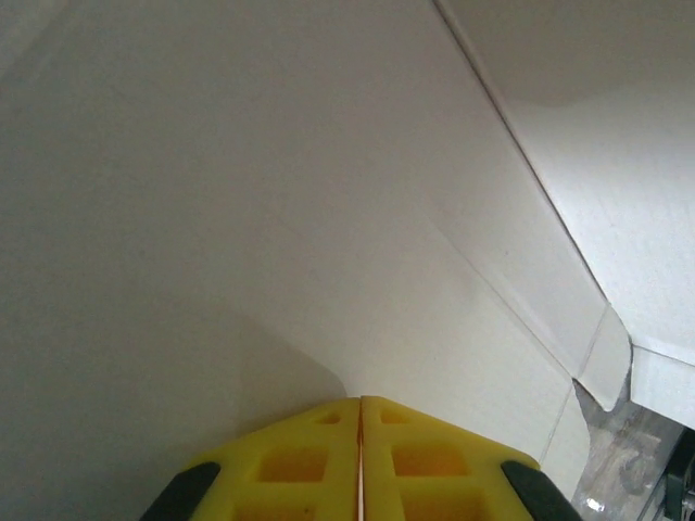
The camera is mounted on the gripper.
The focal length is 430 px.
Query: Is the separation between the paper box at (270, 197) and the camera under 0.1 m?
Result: Yes
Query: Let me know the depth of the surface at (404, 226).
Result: Approx. 9.9 cm
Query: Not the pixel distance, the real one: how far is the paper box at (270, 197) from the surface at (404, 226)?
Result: Approx. 3.5 cm
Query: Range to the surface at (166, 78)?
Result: Approx. 6.4 cm
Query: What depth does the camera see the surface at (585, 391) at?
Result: Approx. 18.2 cm
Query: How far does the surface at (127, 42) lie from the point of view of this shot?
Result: Approx. 6.0 cm
